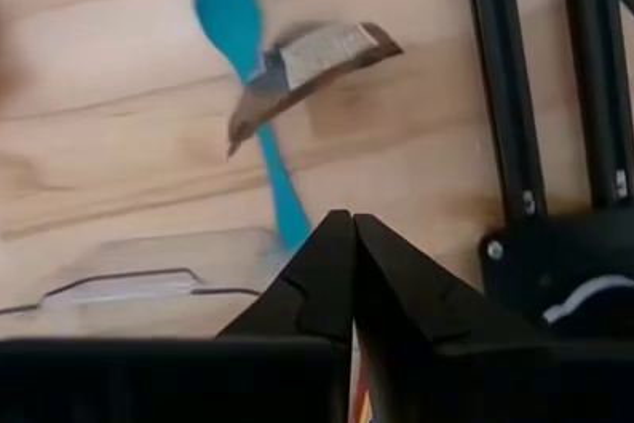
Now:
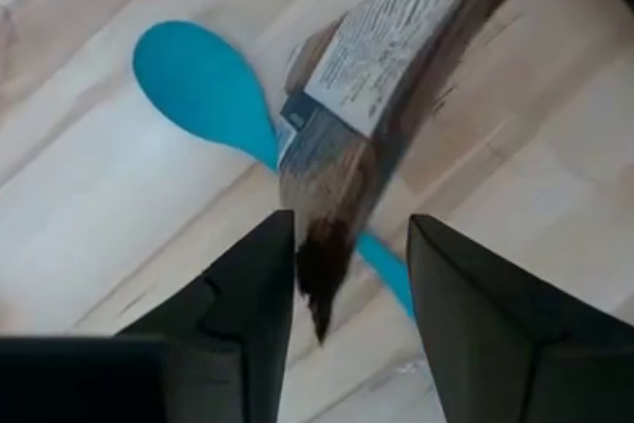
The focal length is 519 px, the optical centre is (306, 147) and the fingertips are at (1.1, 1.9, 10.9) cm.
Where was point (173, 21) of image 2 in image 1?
out of view
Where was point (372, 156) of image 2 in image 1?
[284, 96]
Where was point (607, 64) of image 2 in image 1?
[460, 127]
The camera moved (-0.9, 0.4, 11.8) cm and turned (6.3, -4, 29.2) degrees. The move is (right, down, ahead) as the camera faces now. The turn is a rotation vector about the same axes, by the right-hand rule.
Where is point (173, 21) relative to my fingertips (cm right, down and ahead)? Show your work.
Match in image 1: out of view, so can't triangulate
Depth ≈ 18.3 cm
Right of the camera = (x - centre x) × depth / focal length = (173 - 306) × 18.3 / 519 = -4.7 cm
Down from the camera = (y - centre y) × depth / focal length = (21 - 147) × 18.3 / 519 = -4.4 cm
From the fingertips = (right, down, depth) - fingertips = (-4.7, -4.4, 18.3) - (1.1, 1.9, 10.9) = (-5.8, -6.3, 7.4) cm
Between the fingers? no
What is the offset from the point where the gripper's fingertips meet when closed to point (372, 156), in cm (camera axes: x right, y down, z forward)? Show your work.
Match in image 1: (284, 96)
Lens distortion: small
Without the rotation = (284, 96) rotated by (-6.3, 4, -29.2) degrees = (311, 159)
Parallax in x = 311 - 372 = -61 px
Pixels from centre = 311 - 306 = 5 px
Depth = (focal length × move right - pixels from centre × move ahead) / parallax = (519 × (-0.9) - 5 × 11.8) / (-61) = (-467.1 - 59) / (-61) = -526.1 / (-61) = 8.6 cm
Right of the camera = (x - centre x) × depth / focal length = (372 - 306) × 8.6 / 519 = 1.1 cm
Down from the camera = (y - centre y) × depth / focal length = (156 - 147) × 8.6 / 519 = 0.1 cm
From the fingertips = (right, down, depth) - fingertips = (1.1, 0.1, 8.6) - (1.1, 1.9, 10.9) = (0.0, -1.8, -2.3) cm
Between the fingers? no
